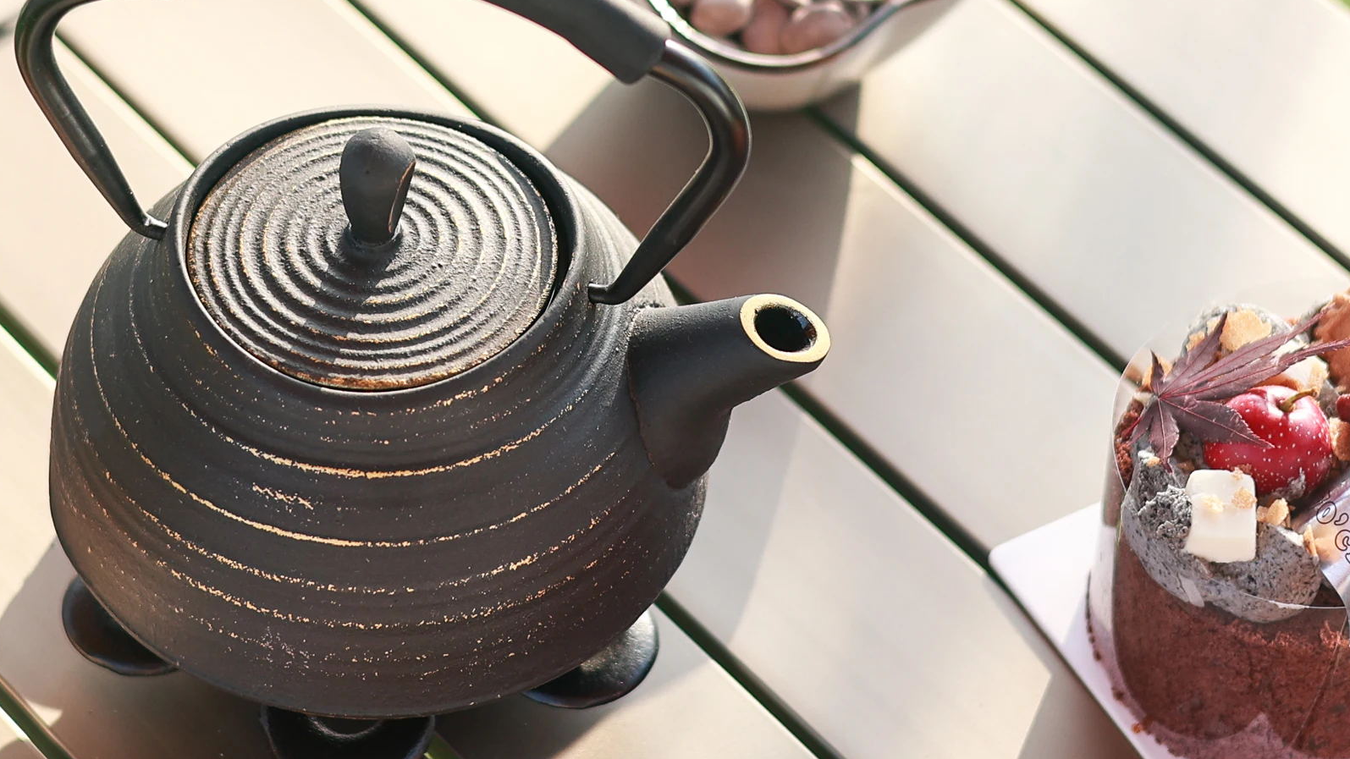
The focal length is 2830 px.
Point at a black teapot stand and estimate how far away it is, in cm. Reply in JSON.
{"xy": [344, 736], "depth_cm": 69.9}
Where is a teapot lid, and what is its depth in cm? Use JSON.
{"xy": [373, 254], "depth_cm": 62.9}
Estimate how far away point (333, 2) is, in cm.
88.1
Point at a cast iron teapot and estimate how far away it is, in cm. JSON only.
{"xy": [388, 364], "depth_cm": 61.6}
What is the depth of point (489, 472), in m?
0.620
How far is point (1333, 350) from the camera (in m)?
0.684
